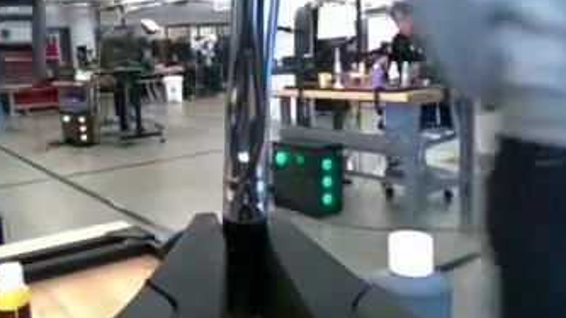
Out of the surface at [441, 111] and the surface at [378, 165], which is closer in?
surface at [441, 111]
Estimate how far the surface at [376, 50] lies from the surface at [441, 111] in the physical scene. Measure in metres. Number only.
0.58
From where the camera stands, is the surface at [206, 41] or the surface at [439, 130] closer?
surface at [439, 130]
